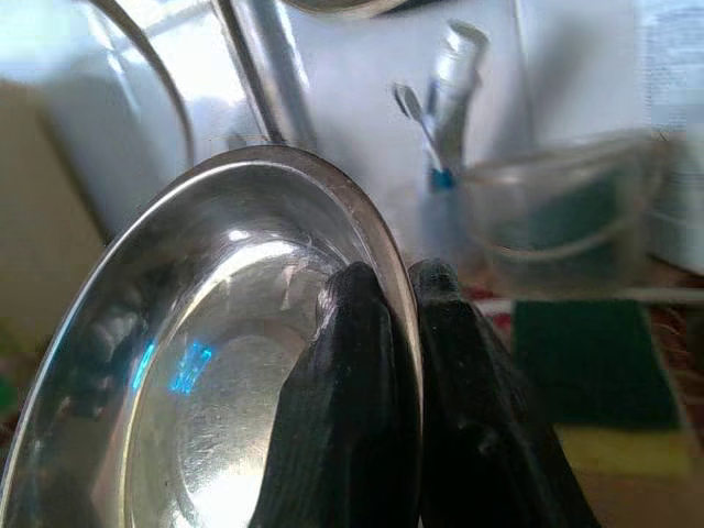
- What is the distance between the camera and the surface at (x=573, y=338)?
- 22.3 cm
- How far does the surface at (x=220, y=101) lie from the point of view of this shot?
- 43.6 cm
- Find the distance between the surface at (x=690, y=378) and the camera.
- 21.0 cm
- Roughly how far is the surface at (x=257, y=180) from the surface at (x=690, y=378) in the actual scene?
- 21.9 cm
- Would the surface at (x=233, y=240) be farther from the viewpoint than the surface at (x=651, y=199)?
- no
